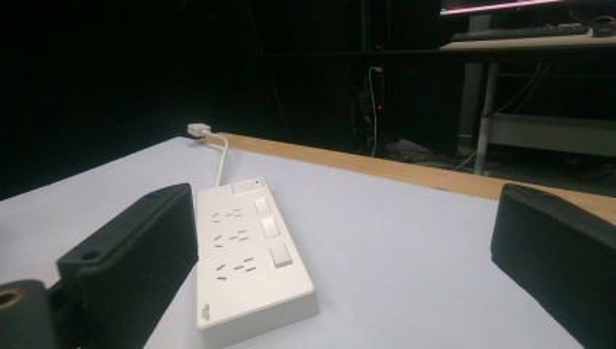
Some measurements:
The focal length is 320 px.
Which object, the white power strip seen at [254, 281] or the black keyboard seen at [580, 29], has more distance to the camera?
The black keyboard.

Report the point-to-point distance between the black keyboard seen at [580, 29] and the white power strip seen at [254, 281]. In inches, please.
53.1 inches.

